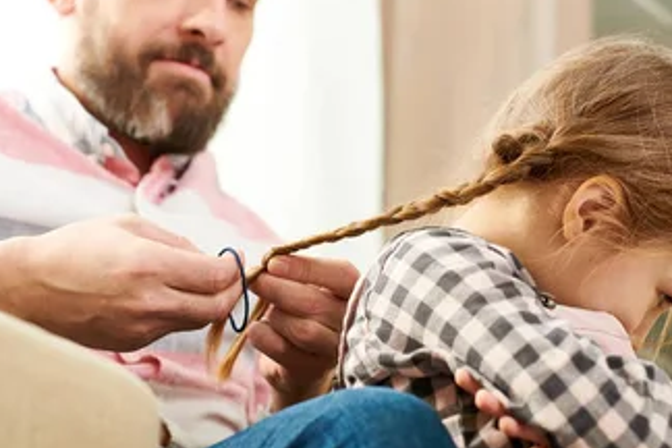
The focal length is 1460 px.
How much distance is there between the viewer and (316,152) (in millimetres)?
2308

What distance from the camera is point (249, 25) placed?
171 cm

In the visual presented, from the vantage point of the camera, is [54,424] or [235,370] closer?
[54,424]

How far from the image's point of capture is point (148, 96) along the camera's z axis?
1600mm

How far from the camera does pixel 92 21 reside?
5.38ft

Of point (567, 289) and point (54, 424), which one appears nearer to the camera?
point (54, 424)

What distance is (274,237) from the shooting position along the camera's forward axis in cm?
167

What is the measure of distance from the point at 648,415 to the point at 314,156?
138 centimetres

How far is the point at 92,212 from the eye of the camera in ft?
4.73

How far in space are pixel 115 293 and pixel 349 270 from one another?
250 millimetres

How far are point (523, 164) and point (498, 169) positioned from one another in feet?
0.07

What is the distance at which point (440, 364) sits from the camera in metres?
1.02

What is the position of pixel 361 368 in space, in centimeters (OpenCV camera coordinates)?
(2, 10, 107)

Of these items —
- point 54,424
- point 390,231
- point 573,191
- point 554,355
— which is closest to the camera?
point 54,424

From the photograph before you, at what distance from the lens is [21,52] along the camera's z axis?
6.13 ft

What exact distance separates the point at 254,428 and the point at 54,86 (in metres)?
0.73

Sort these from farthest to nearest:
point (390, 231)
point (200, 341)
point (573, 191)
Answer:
point (390, 231), point (200, 341), point (573, 191)

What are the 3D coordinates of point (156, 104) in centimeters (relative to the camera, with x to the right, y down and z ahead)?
(-20, -13, 161)

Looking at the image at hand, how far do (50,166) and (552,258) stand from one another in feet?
1.83

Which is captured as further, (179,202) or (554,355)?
(179,202)

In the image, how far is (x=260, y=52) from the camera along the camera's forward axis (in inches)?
89.4

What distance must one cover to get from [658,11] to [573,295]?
1744mm

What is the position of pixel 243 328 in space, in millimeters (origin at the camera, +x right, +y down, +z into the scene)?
(-79, 90, 1255)
